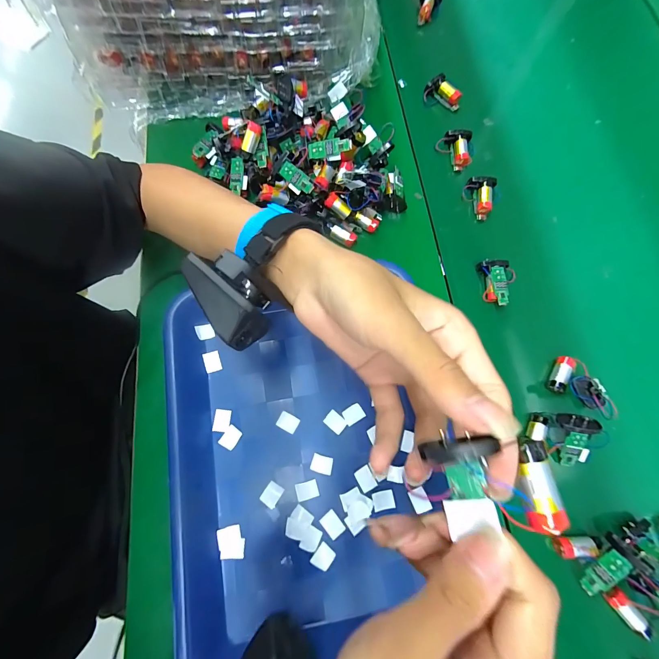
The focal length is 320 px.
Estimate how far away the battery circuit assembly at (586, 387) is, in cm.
32.3
